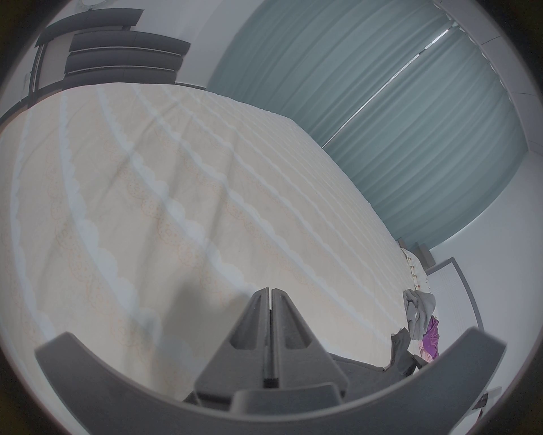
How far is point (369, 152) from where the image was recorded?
1.075m

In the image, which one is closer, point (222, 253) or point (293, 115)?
point (222, 253)

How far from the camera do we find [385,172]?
1.087m

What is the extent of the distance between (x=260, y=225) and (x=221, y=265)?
7.6 centimetres

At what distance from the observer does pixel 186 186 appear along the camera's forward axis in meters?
0.150

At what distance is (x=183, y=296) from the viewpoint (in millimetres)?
95

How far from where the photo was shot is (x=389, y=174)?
1.076 meters

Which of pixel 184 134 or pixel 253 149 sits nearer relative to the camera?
pixel 184 134

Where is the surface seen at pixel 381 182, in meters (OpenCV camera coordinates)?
(1.028, -0.325, 1.133)

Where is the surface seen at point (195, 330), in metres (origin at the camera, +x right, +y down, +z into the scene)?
(-0.057, 0.086, 0.087)

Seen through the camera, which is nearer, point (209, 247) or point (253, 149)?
point (209, 247)

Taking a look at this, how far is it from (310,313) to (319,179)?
0.405m

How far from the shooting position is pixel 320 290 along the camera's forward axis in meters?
0.190

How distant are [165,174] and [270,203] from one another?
0.149 metres

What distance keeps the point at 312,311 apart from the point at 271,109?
5.309ft

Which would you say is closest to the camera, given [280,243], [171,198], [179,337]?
[179,337]

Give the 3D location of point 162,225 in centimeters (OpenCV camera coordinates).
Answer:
(-9.6, 0.7, 11.3)

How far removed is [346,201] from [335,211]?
189 mm

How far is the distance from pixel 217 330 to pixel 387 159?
1.547 metres

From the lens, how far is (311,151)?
0.685 m

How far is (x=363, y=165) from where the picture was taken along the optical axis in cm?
114.3

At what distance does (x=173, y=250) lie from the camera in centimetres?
10.9

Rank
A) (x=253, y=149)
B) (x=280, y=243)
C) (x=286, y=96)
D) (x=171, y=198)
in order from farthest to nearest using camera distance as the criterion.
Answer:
(x=286, y=96) > (x=253, y=149) > (x=280, y=243) > (x=171, y=198)
